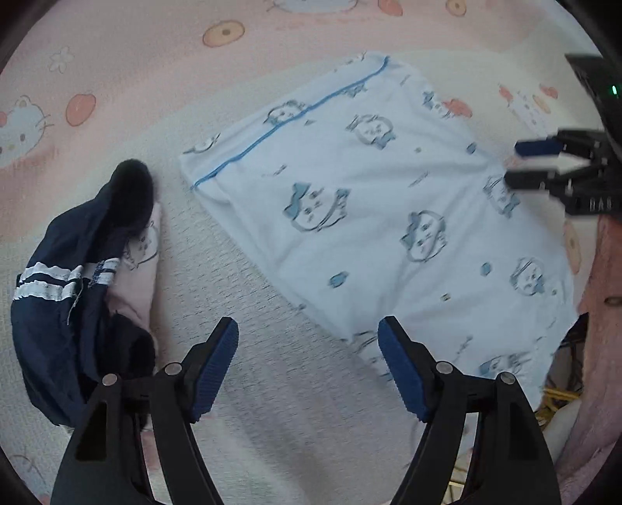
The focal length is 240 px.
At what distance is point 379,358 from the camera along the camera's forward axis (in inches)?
6.06

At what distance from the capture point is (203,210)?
0.192 metres

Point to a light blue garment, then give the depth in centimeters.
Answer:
[373,202], 17.7 centimeters

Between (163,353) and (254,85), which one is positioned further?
(254,85)

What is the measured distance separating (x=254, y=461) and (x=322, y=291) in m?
0.150

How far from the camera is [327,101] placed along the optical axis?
0.211 meters

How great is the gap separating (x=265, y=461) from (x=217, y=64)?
0.488m

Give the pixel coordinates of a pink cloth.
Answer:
[136, 280]

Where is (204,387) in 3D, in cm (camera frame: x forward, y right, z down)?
(7.2, -3.7, 4.5)

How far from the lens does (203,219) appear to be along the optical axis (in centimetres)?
19.0

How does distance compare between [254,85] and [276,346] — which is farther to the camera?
[254,85]

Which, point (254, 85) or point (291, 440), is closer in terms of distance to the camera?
point (291, 440)

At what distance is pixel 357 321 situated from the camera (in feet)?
0.526

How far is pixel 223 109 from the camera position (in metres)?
0.226

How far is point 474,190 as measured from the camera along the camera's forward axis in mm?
181

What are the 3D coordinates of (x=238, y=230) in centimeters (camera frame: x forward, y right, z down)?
(18.5, -5.5, -2.4)

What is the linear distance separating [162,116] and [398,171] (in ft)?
0.982

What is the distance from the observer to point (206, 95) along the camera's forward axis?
0.238 m

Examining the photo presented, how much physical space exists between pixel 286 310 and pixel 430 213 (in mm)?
138
